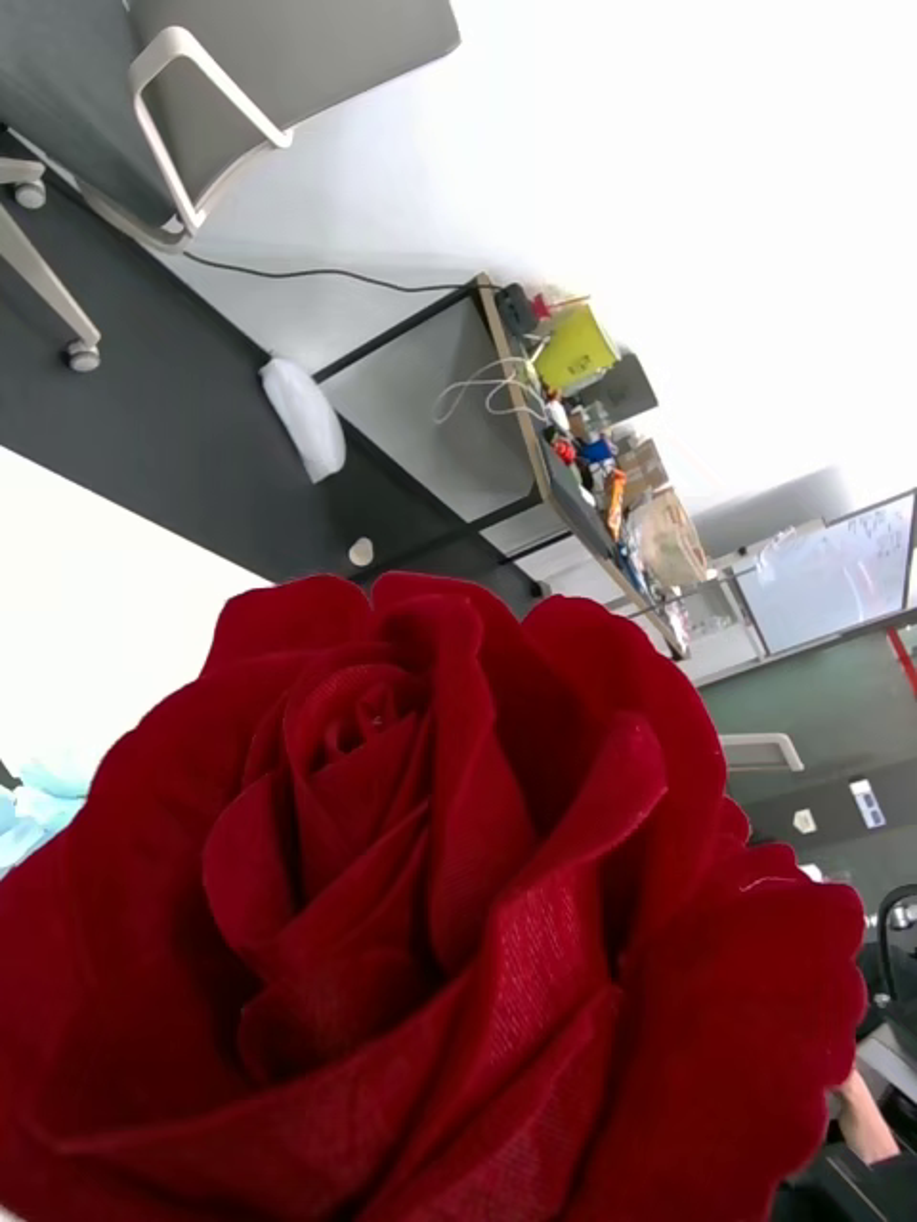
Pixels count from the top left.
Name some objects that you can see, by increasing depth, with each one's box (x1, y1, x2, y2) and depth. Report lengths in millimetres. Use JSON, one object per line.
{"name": "gray office chair", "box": [0, 0, 458, 367], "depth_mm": 1076}
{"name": "white plastic bag", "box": [260, 357, 346, 483], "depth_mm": 2249}
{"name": "yellow box", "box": [535, 306, 617, 393], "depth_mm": 2285}
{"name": "cardboard box", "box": [619, 441, 669, 508], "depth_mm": 2876}
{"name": "whiteboard", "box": [737, 495, 915, 653], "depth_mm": 4217}

